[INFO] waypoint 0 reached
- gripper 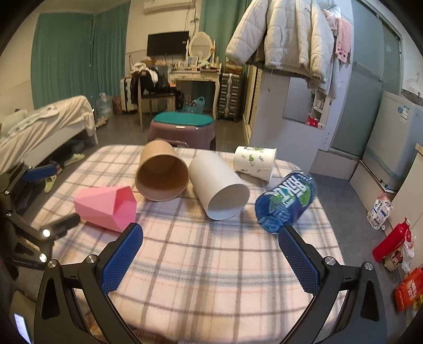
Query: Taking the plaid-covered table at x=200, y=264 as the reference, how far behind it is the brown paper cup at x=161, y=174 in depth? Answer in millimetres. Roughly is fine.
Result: approximately 139 millimeters
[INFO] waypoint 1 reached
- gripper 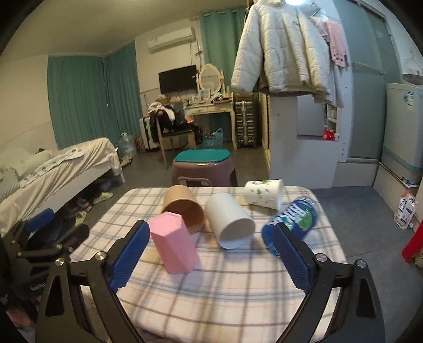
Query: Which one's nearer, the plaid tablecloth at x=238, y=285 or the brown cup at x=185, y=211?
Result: the plaid tablecloth
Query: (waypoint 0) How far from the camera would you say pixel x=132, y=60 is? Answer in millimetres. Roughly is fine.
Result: approximately 2158 millimeters
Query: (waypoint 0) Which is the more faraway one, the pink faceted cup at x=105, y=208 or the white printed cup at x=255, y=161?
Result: the white printed cup
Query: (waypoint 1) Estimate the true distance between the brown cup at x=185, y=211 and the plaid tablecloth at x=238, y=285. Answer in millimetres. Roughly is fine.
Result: approximately 223 millimeters
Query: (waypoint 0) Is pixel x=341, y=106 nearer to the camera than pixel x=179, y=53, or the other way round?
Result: pixel x=341, y=106
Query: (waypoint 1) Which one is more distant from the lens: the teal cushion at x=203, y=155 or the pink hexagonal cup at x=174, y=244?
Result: the teal cushion
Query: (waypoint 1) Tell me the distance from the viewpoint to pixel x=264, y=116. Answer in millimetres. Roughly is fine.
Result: approximately 1929 millimeters
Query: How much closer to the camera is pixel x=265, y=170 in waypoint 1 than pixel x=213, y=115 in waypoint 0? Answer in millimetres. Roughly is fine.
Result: 566 millimeters
